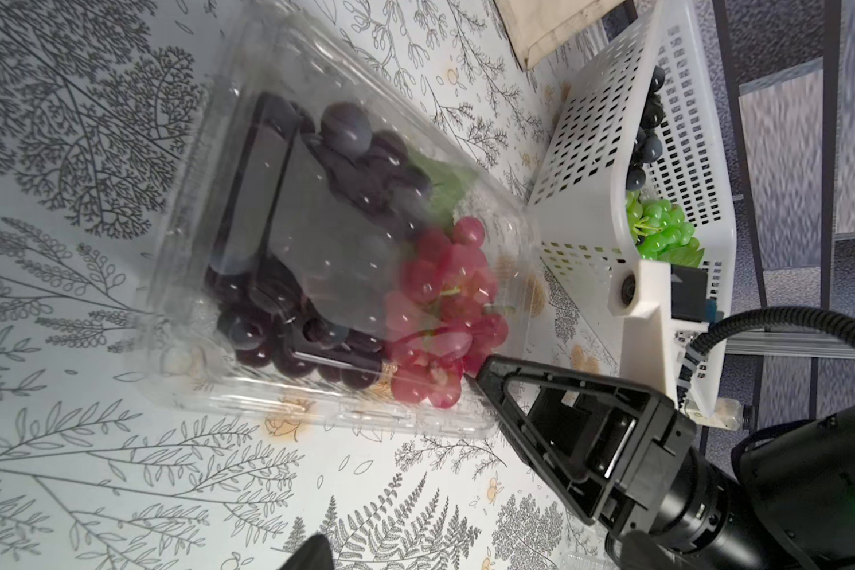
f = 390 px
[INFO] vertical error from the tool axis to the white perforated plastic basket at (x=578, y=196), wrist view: up 4.3 cm
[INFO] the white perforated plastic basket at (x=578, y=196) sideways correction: right 7.5 cm
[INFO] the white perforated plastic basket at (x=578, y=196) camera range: 27.2 cm
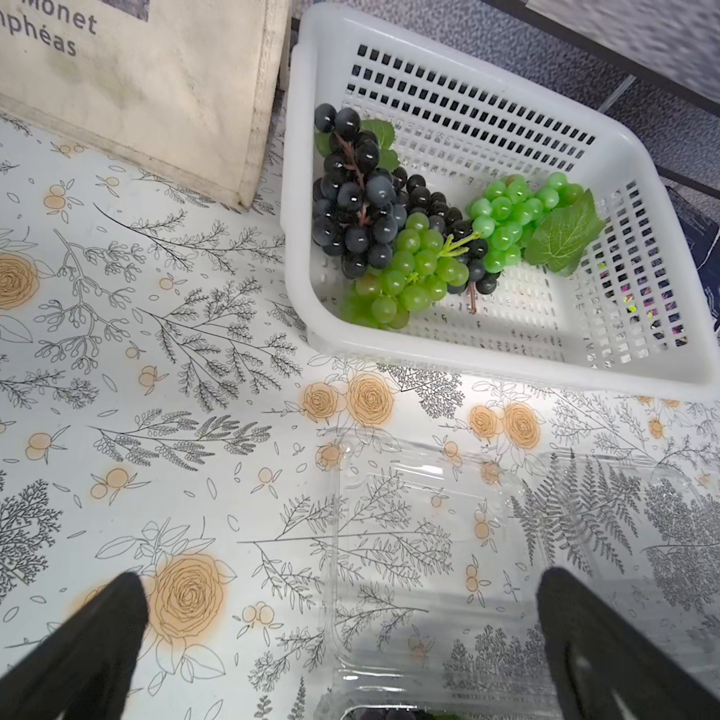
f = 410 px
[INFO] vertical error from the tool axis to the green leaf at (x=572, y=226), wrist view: up 2.0 cm
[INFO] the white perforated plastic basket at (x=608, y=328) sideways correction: right 25.6 cm
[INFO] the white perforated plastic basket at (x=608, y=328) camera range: 38.1 cm
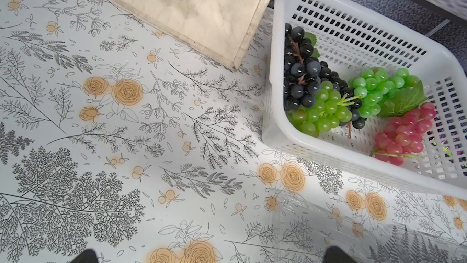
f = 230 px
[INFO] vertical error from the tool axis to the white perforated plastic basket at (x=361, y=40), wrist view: up 3.0 cm
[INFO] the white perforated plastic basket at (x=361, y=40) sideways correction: right 26.6 cm
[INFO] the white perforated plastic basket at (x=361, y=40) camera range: 40.1 cm
